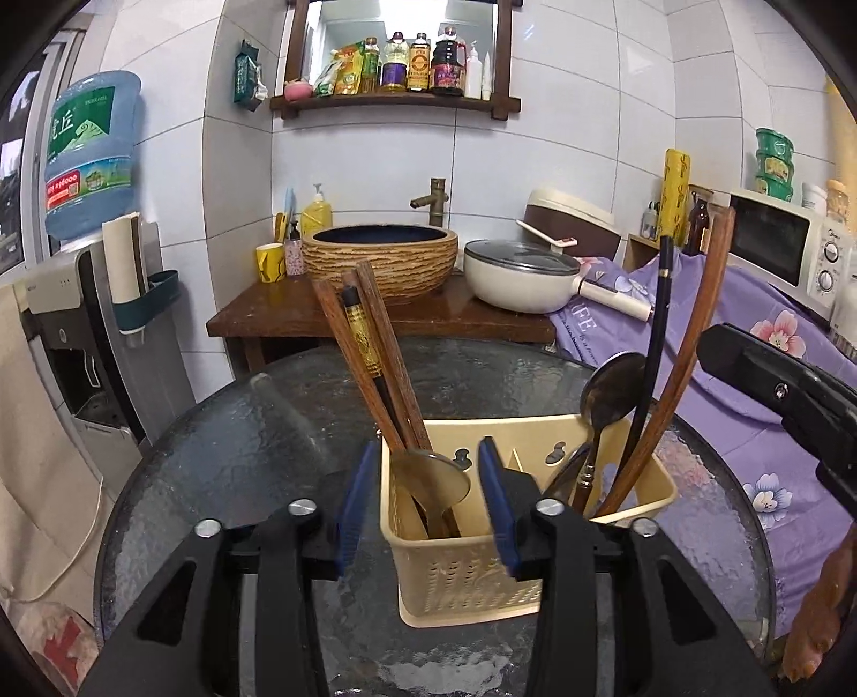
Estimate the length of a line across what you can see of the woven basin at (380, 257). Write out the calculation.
Physical size ≈ 33.9 cm
Edge pixels: (305, 263), (455, 263)
Size in the image = 455 − 305 = 150 px
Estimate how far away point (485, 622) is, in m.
0.190
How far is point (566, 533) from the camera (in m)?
0.064
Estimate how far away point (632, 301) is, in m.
0.602
